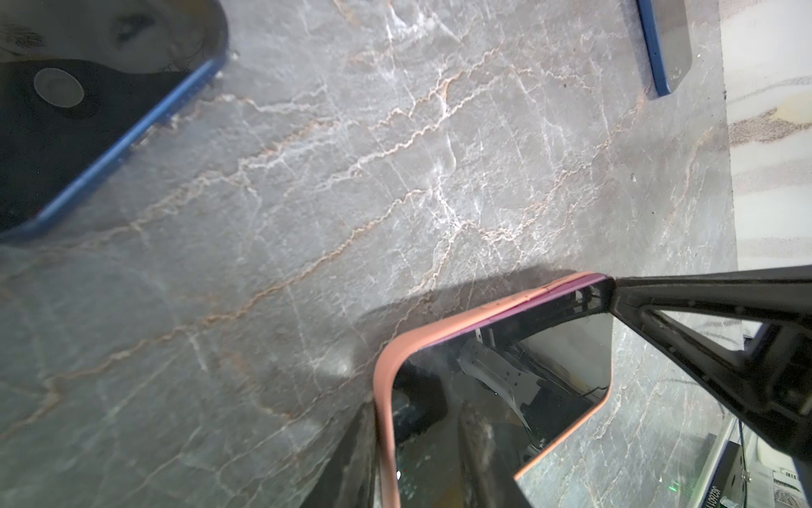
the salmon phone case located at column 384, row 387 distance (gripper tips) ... 14 millimetres
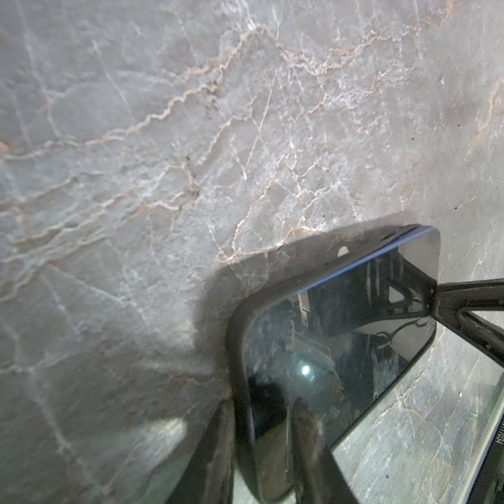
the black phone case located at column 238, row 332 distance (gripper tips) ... 28 millimetres
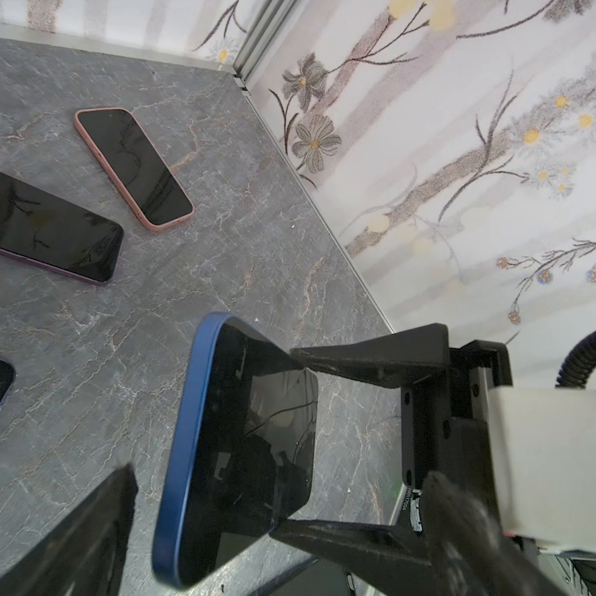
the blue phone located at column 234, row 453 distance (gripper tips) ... 17 millimetres
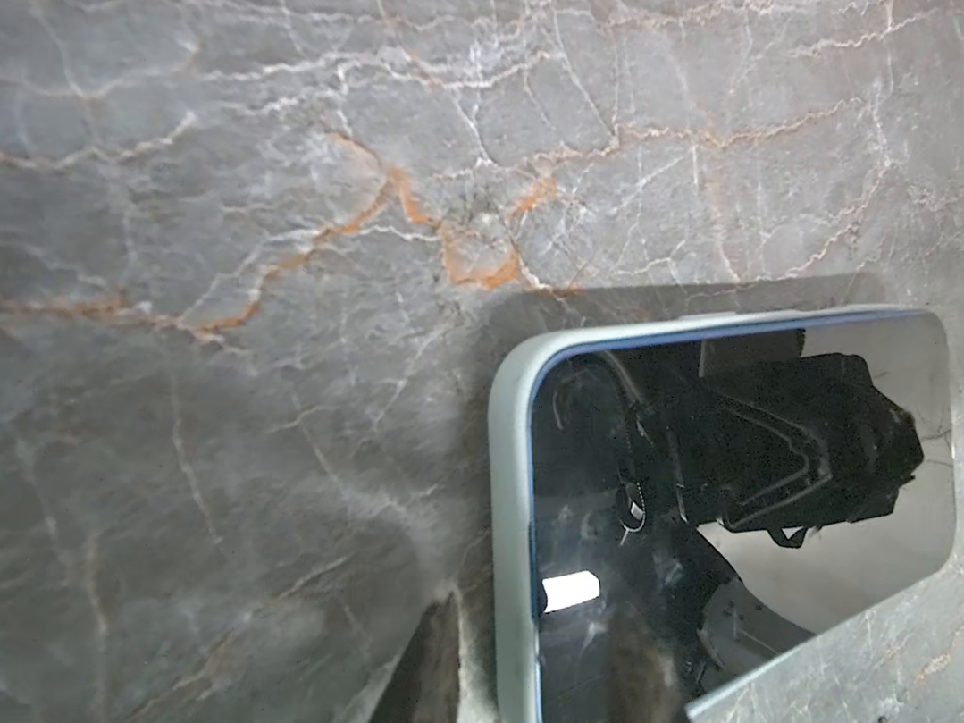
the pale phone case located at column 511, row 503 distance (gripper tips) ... 19 millimetres
